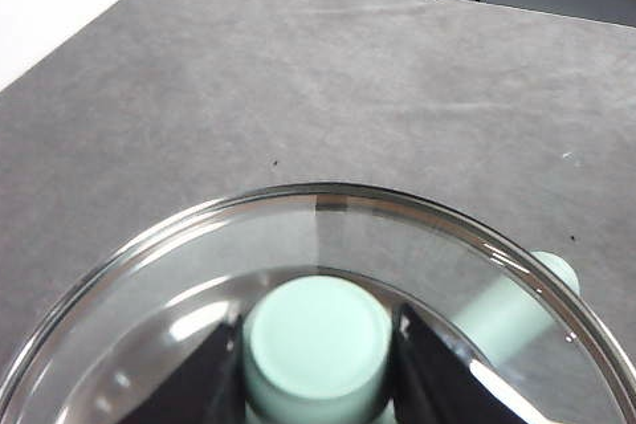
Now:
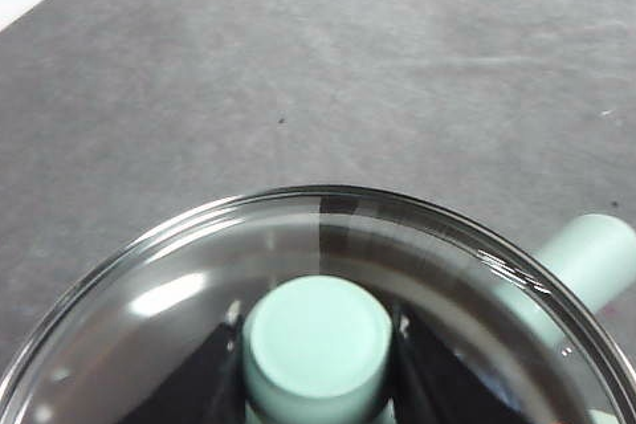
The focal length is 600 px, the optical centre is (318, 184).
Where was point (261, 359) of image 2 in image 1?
moved
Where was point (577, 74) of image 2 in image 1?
[541, 119]
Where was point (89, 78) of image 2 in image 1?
[99, 124]
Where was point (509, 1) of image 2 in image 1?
[481, 51]
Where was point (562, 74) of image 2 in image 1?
[528, 119]
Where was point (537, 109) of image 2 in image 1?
[505, 151]
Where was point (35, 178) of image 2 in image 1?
[53, 217]
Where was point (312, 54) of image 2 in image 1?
[302, 101]
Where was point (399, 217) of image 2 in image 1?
moved
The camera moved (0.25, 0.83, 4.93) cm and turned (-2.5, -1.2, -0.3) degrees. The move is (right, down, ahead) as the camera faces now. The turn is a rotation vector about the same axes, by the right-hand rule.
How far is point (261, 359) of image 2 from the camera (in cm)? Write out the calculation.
In image 1: it moved, so can't triangulate
Depth ≈ 10.8 cm
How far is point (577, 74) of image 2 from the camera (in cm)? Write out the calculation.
In image 1: (541, 119)
Lens distortion: small
With the camera's turn undone = (541, 119) rotated by (2.5, 1.2, 0.3) degrees = (557, 93)
Parallax in x = 557 - 577 = -20 px
Pixels from centre = 557 - 318 = 239 px
Depth = (focal length · move right - pixels from centre · move ahead) / parallax = (600 · 0.25 - 239 · 4.93) / (-20) = (150 - 1178.27) / (-20) = -1028.27 / (-20) = 51.4 cm
